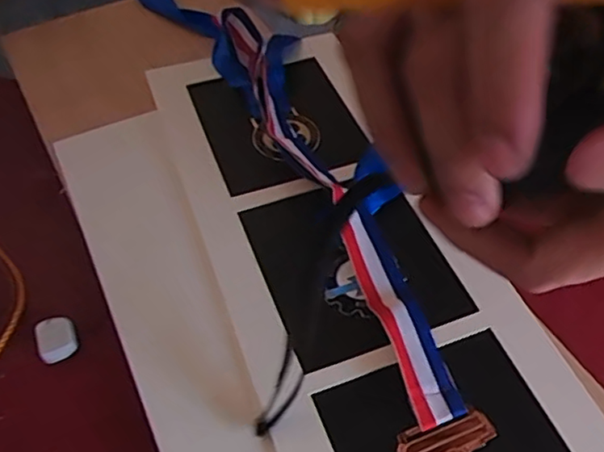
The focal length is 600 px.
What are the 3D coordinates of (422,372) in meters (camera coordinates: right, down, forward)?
(0.061, 0.074, 0.300)

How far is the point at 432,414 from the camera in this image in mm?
289

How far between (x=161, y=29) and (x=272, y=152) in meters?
0.176

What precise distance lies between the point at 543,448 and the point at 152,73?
363mm

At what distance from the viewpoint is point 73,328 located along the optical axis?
13.36 inches

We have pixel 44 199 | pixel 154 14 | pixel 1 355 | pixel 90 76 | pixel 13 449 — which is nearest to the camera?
pixel 13 449

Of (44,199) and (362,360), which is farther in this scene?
(44,199)

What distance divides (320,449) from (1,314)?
8.09 inches

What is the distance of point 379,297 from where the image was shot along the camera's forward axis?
329mm

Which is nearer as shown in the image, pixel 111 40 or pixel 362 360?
pixel 362 360

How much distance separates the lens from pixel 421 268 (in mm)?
349

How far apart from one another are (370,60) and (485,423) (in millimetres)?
195

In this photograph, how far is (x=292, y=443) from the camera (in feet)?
0.922

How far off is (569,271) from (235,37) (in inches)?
12.55

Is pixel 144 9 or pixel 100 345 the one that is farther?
pixel 144 9

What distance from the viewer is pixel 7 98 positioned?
0.471 meters

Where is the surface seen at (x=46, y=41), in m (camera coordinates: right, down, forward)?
(-0.205, -0.148, 0.493)

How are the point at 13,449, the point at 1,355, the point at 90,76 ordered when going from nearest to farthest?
the point at 13,449, the point at 1,355, the point at 90,76

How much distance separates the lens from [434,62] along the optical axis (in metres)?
0.163

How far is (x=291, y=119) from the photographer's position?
1.385 feet

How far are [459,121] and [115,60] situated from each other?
37.1 cm

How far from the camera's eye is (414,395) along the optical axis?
293 millimetres

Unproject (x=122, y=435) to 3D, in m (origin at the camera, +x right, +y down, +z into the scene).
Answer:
(-0.093, 0.108, 0.311)
